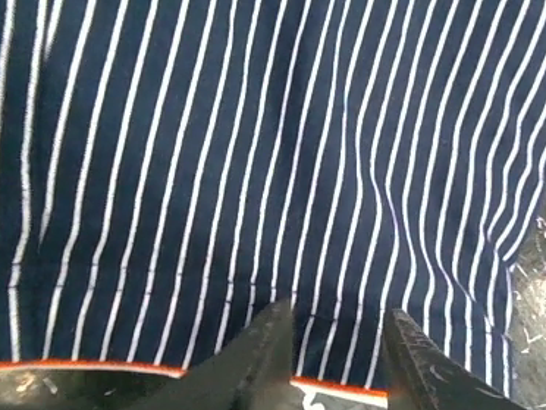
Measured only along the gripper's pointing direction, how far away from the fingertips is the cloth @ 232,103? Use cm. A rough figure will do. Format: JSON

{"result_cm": 4}

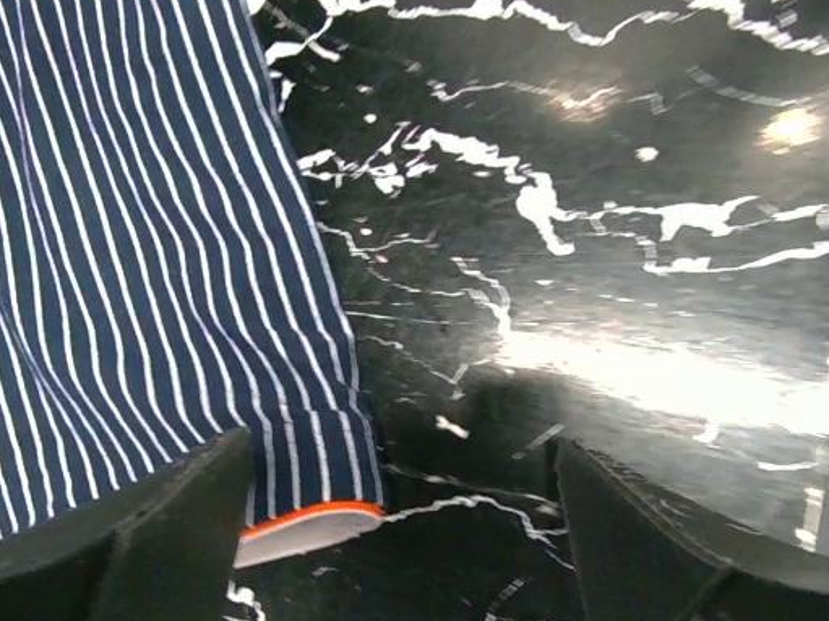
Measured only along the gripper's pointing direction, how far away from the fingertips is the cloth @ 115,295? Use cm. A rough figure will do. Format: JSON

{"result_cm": 5}

